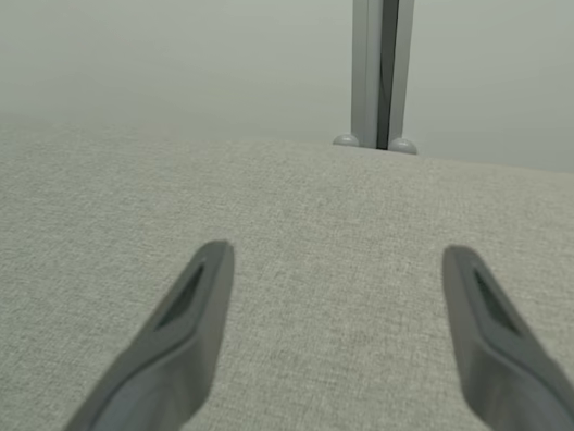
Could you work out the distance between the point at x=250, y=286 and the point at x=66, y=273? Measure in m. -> Roughly 0.09 meters in a straight line.
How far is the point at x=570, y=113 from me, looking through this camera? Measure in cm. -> Around 62 centimeters.
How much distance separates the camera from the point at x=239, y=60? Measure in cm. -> 72 centimeters, roughly.
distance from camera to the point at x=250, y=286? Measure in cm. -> Somewhere near 26 centimeters.
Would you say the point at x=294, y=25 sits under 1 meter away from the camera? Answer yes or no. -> Yes
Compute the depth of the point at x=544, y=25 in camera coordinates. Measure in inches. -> 23 inches or so.
